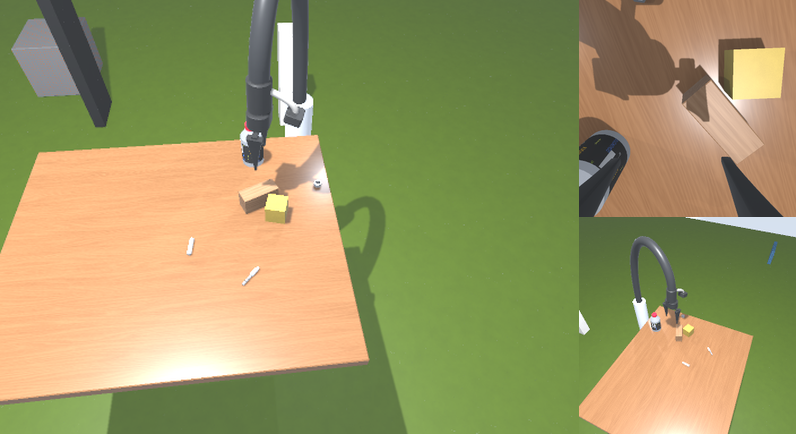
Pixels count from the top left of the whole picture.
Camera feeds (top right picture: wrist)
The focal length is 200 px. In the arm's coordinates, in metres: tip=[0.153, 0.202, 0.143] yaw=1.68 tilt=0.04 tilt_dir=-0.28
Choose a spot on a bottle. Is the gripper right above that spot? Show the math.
Bottle: at (582, 169)
Spot straight below the gripper: (677, 116)
Gap right in the image ≈ -0.083 m
Gap up in the image ≈ -0.022 m
Image right, in the arm's axes = (cos(yaw), sin(yaw)) = (cos(1.68), sin(1.68)) = (-0.109, 0.994)
Image up, in the arm's axes = (-sin(yaw), cos(yaw)) = (-0.994, -0.109)
Move = gap right · image right + gap up · image up = -0.083 · (-0.109, 0.994) + (-0.022) · (-0.994, -0.109) = (0.031, -0.080) m
New position = tip + move = (0.153, 0.202) + (0.031, -0.080) = (0.184, 0.122) m
Length of the move = √(0.031² + (-0.080)²) = 0.086 m
Lined up (within 0.02 m)? 0.086 ≥ 0.02, so no
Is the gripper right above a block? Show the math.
Block: at (721, 120)
Spot straight below the gripper: (677, 116)
Gap right in the image ≈ 0.049 m
Gap up in the image ≈ 0.012 m (measured parallel to the ground, though from here the point appears below the landing spot)
Image right, in the arm's axes = (cos(yaw), sin(yaw)) = (cos(1.68), sin(1.68)) = (-0.109, 0.994)
Image up, in the arm's axes = (-sin(yaw), cos(yaw)) = (-0.994, -0.109)
Move = gap right · image right + gap up · image up = 0.049 · (-0.109, 0.994) + 0.012 · (-0.994, -0.109) = (-0.017, 0.047) m
New position = tip + move = (0.153, 0.202) + (-0.017, 0.047) = (0.136, 0.249) m
Length of the move = √((-0.017)² + 0.047²) = 0.050 m
Lined up (within 0.02 m)? 0.050 ≥ 0.02, so no
